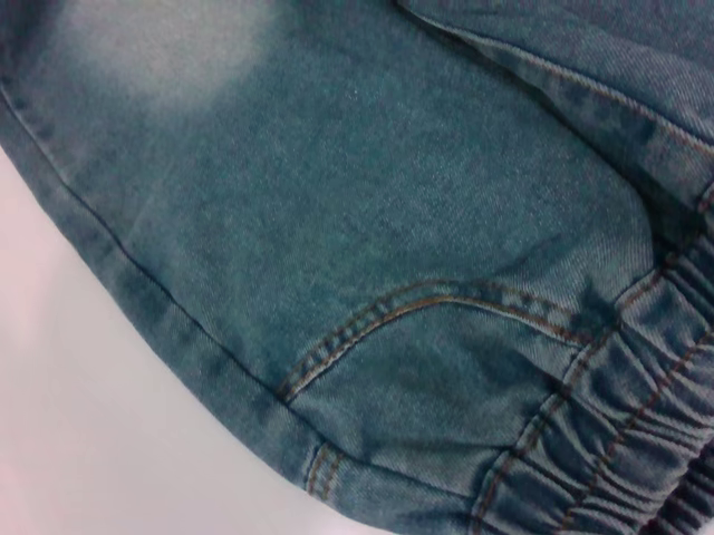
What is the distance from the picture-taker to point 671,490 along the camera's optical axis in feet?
0.644

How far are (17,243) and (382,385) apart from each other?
212mm

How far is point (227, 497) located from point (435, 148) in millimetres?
154

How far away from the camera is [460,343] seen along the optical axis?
0.233 m

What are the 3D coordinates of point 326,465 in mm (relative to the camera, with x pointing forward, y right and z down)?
(238, -14, 69)

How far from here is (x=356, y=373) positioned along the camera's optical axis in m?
0.246

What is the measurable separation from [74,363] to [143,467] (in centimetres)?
6.3

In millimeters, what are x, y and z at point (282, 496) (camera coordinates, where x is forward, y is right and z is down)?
(246, -30, 82)

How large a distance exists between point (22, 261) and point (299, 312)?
6.31 inches

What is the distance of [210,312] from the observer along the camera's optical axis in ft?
0.915

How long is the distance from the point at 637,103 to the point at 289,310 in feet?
0.471

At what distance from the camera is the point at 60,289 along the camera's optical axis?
1.045 ft

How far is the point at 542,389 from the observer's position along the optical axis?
0.720ft

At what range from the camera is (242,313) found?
273mm

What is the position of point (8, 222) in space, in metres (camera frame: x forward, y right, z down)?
(0.347, -0.181, -0.024)

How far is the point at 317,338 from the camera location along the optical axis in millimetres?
257

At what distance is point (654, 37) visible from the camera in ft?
0.749

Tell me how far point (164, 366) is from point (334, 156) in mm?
112

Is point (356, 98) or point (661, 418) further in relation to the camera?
point (356, 98)

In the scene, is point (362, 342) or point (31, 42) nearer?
point (362, 342)
